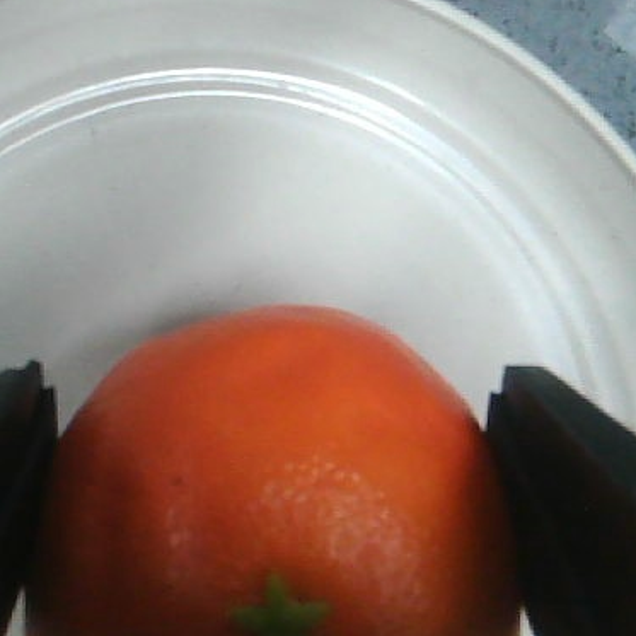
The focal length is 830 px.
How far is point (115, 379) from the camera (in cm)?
11.4
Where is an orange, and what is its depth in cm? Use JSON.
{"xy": [273, 505], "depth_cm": 9.1}
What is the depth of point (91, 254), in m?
0.174
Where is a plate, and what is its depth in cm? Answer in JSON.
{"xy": [113, 147], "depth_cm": 18.1}
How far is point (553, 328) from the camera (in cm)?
18.8
